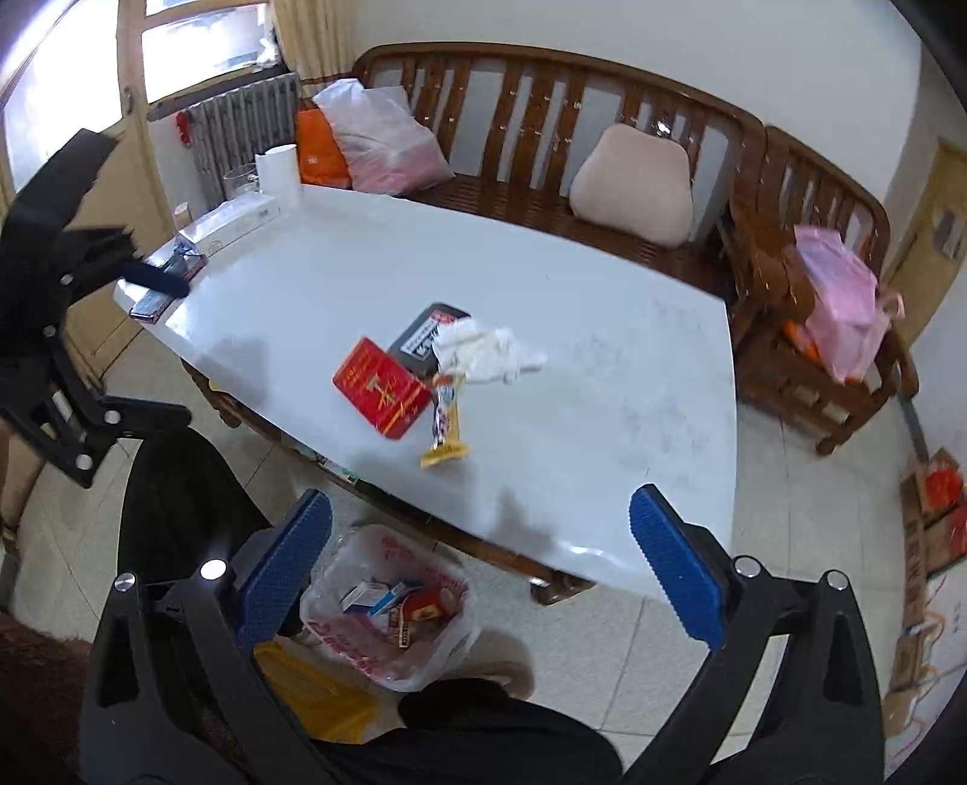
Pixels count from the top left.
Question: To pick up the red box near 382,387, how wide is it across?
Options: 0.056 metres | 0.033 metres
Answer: 0.056 metres

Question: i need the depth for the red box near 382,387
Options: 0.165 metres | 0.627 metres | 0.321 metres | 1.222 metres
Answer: 0.321 metres

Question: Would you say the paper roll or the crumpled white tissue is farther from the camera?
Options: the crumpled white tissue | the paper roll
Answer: the paper roll

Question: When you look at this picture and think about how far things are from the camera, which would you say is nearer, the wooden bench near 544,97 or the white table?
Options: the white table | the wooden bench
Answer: the white table

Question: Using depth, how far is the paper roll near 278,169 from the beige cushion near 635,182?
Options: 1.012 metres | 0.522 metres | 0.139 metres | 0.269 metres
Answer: 1.012 metres

